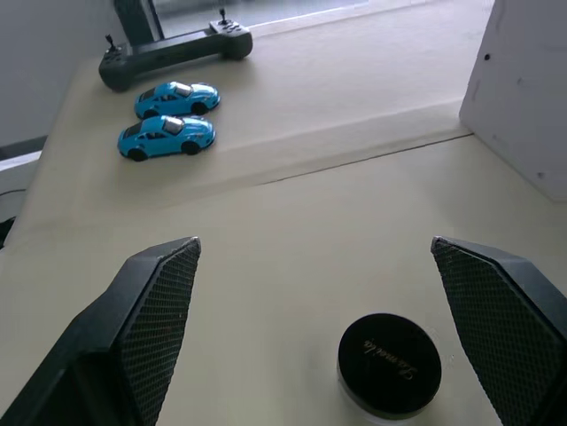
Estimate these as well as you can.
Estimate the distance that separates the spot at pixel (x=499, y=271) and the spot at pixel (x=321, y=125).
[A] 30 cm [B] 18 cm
[A]
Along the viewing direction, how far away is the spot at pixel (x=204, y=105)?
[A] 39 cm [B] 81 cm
[A]
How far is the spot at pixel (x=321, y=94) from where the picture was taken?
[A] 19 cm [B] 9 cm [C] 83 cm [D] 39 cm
[D]
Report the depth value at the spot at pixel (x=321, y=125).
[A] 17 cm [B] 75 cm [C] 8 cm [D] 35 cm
[D]
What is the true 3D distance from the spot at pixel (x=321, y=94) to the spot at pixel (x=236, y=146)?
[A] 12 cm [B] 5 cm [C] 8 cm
[A]
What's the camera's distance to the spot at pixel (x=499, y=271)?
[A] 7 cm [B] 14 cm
[A]
